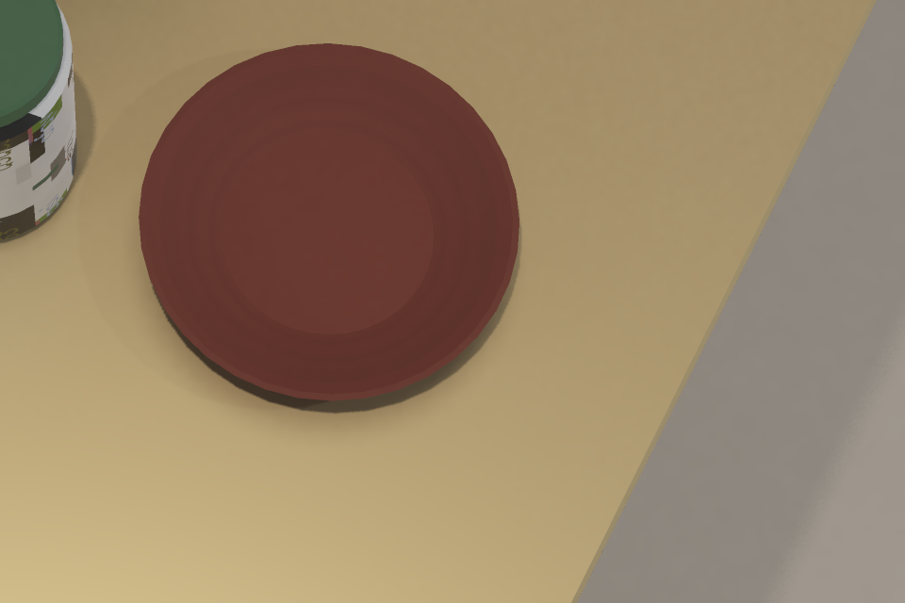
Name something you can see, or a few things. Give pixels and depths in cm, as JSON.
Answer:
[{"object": "plate", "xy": [329, 221], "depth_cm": 155.8}]

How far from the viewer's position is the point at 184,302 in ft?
5.003

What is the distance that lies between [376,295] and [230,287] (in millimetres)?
64

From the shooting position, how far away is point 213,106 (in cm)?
155.5

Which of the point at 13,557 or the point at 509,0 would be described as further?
the point at 509,0

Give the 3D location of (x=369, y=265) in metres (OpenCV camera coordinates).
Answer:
(-0.036, -0.016, 1.553)

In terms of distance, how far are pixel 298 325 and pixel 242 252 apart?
0.041 metres

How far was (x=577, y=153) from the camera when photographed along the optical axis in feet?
5.193

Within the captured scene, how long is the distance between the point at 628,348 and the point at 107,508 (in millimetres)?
238

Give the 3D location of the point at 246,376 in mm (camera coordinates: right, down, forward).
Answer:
(-88, 32, 1512)

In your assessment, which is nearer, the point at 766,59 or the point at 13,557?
the point at 13,557

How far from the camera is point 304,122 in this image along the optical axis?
61.80 inches

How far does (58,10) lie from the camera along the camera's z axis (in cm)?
143.6

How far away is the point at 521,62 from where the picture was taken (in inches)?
62.79

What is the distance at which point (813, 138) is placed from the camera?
8.526 feet

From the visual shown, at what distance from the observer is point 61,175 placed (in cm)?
152.3

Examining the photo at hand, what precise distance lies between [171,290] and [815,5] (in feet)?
1.074
